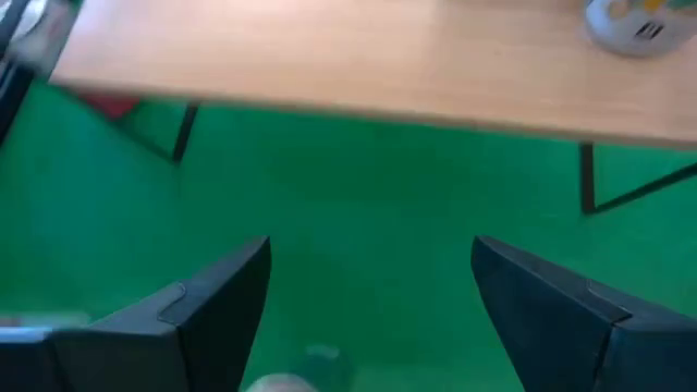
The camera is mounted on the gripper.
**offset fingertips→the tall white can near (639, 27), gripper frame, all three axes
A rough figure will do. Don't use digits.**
one hundred forty-two millimetres to the right, then seventy-four millimetres up, then one hundred seven millimetres forward

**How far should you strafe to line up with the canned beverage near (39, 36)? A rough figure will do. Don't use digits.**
two hundred fifty-five millimetres to the left

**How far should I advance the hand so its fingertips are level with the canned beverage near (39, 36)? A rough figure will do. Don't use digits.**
two hundred nine millimetres

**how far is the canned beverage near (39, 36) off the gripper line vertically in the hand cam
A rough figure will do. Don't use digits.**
seventy-seven millimetres up

